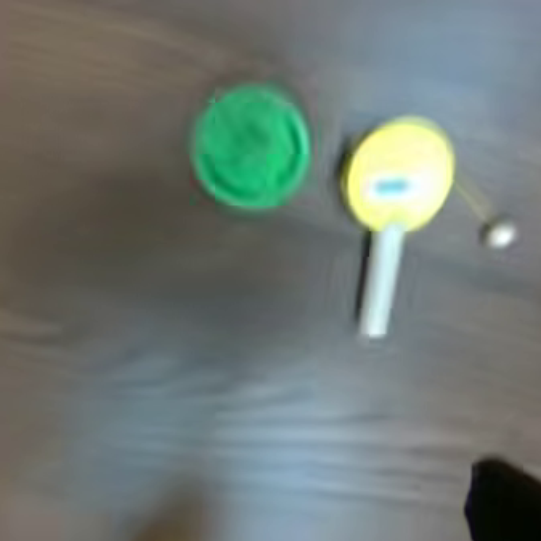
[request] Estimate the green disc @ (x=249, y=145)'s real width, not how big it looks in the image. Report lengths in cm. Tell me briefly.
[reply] The green disc @ (x=249, y=145) is approximately 5.5 centimetres in width.
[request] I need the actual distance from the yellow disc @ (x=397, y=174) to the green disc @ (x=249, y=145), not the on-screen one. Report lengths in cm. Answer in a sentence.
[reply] A straight line from the yellow disc @ (x=397, y=174) to the green disc @ (x=249, y=145) would be 7.1 centimetres long.
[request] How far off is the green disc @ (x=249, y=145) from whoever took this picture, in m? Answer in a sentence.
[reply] The distance between the lens and the green disc @ (x=249, y=145) is 0.241 metres.
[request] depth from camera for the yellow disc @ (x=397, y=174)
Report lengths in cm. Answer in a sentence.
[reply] The distance between the lens and the yellow disc @ (x=397, y=174) is 24.4 centimetres.
